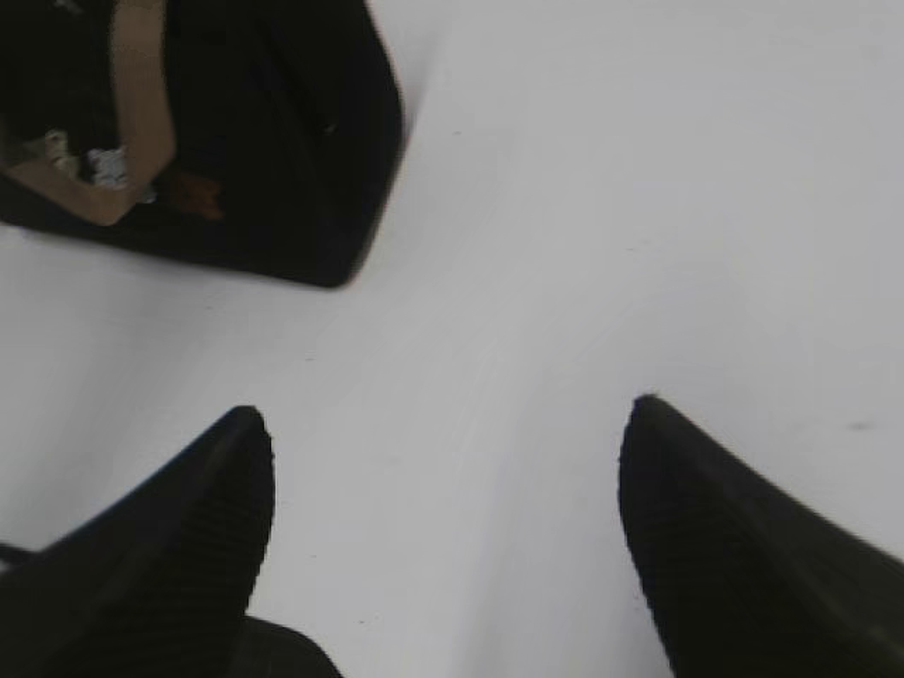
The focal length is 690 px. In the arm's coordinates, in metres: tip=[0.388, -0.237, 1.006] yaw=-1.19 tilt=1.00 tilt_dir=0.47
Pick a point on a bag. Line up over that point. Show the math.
Bag: pixel (284, 154)
Spot straight below the gripper: (511, 638)
Error right in the image ~ -0.101 m
Error up in the image ~ 0.226 m
Image right, in the arm's axes = (cos(yaw), sin(yaw)) = (cos(-1.19), sin(-1.19)) = (0.372, -0.928)
Image up, in the arm's axes = (-sin(yaw), cos(yaw)) = (0.928, 0.372)
Move = error right * image right + error up * image up = -0.101 * (0.372, -0.928) + 0.226 * (0.928, 0.372) = (0.172, 0.178) m
Goal = tip + move = (0.388, -0.237) + (0.172, 0.178) = (0.560, -0.059) m
Distance to move = sqrt(0.172**2 + 0.178**2) = 0.248 m
Lined up already (within 0.02 m)? 0.248 >= 0.02, so no
